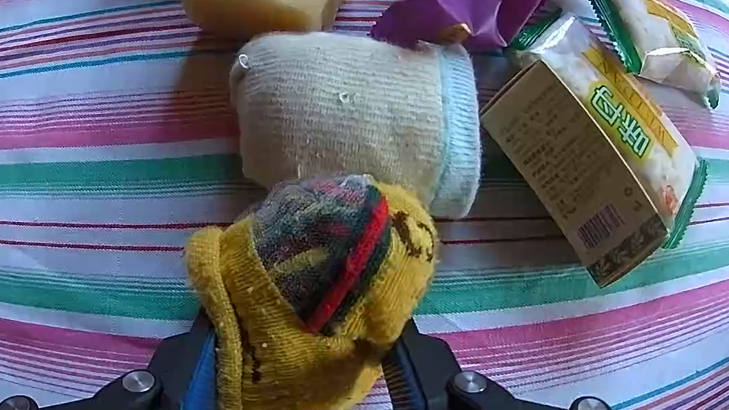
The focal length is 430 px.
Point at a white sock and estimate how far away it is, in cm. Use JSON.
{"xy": [354, 127], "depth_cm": 11.0}
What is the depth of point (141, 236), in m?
0.14
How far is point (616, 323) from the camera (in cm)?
12.5
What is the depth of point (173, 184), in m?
0.15
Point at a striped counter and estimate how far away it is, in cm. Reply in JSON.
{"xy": [50, 134], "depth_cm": 15.4}
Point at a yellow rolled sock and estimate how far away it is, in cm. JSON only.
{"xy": [312, 314], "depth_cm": 9.0}
